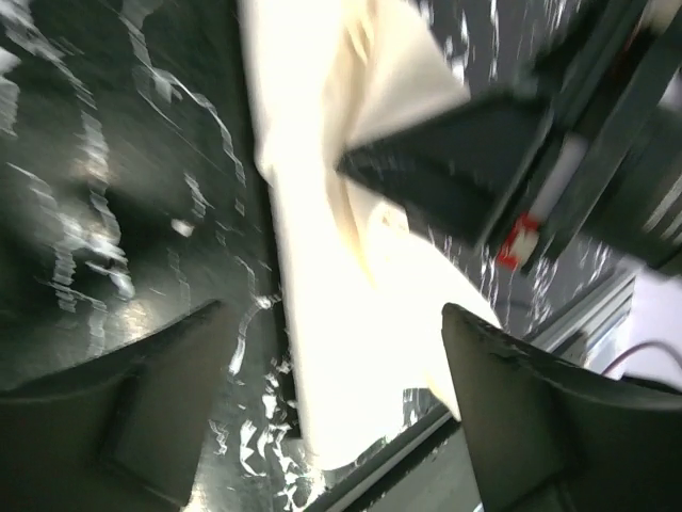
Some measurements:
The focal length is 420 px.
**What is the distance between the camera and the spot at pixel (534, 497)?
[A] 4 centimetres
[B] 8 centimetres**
[B]

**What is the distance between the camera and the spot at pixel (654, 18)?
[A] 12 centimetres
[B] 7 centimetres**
[A]

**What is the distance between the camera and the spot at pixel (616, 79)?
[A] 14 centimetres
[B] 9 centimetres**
[A]

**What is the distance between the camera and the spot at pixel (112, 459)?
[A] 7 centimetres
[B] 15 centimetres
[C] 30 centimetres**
[A]

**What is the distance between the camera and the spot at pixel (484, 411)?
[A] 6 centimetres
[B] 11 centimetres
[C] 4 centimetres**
[B]

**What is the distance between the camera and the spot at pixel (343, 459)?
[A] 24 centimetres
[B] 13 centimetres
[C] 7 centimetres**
[A]

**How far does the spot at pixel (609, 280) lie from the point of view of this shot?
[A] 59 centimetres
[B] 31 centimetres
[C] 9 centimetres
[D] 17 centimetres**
[A]

